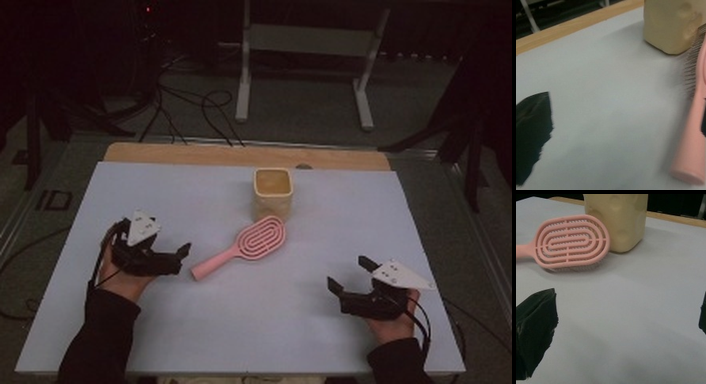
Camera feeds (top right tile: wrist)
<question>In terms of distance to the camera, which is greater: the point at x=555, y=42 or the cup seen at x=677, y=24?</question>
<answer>The point at x=555, y=42.</answer>
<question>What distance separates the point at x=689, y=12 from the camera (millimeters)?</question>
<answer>Around 224 mm.</answer>
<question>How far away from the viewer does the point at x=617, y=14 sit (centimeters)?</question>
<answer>Around 43.6 cm.</answer>
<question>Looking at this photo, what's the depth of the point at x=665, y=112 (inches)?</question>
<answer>Around 8.6 in.</answer>
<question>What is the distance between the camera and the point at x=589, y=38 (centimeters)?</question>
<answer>Around 33.9 cm.</answer>
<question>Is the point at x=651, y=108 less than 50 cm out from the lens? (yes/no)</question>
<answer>Yes.</answer>
